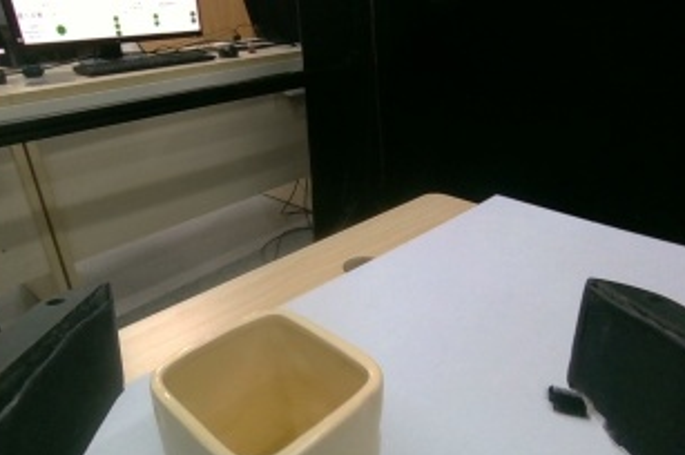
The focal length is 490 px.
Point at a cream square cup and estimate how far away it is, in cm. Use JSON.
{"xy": [268, 395], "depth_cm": 27.1}
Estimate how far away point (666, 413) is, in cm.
7.1
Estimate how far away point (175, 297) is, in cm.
176.0
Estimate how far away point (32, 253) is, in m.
1.340
